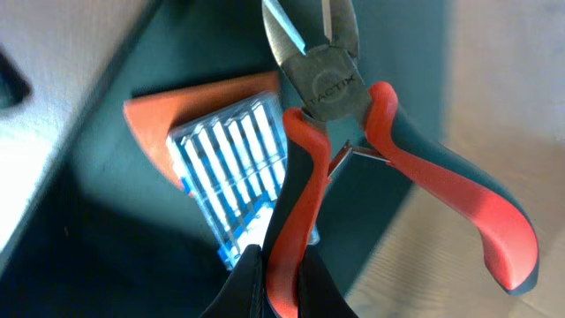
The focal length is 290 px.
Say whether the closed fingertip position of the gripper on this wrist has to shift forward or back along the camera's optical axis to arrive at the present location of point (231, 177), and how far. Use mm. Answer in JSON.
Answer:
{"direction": "forward", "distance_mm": 92}

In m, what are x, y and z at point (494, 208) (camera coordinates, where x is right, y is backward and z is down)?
(0.051, -0.070, 0.012)

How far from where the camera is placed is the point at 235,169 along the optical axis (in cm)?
18.7

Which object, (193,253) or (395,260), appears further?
(395,260)

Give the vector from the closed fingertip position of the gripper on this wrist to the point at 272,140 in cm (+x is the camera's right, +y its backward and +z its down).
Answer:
(-0.8, -9.5, -4.7)

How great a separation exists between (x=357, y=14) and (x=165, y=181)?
0.648 ft

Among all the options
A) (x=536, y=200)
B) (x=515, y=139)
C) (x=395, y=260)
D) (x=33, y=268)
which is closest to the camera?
(x=33, y=268)

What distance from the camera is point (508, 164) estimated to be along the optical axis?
17.36 inches

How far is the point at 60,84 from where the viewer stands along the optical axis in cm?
15.6

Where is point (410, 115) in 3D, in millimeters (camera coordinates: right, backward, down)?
(131, -300, -47)

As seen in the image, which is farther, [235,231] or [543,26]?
[543,26]

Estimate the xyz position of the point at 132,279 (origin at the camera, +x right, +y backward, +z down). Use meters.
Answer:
(-0.111, -0.206, 0.087)

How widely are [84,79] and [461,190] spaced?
0.620 ft

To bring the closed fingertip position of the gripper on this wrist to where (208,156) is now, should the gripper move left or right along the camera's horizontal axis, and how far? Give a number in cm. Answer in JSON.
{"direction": "left", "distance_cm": 4.6}

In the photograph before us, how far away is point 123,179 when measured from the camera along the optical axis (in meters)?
0.18

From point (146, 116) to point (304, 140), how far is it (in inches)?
5.31

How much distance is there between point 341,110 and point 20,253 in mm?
212

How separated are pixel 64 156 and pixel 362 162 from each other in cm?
21.6

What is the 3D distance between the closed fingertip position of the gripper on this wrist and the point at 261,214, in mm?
118

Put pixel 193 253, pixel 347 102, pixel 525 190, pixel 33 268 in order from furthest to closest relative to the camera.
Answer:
1. pixel 525 190
2. pixel 193 253
3. pixel 33 268
4. pixel 347 102

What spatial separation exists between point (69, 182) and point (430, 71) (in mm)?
323

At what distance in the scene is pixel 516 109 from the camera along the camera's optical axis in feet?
1.32

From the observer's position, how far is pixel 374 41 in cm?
24.8

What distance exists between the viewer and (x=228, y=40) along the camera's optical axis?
18.9 centimetres

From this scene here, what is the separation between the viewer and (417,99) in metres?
0.30

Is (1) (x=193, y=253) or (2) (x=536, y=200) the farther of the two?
(2) (x=536, y=200)

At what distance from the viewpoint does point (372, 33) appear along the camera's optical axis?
0.803 feet
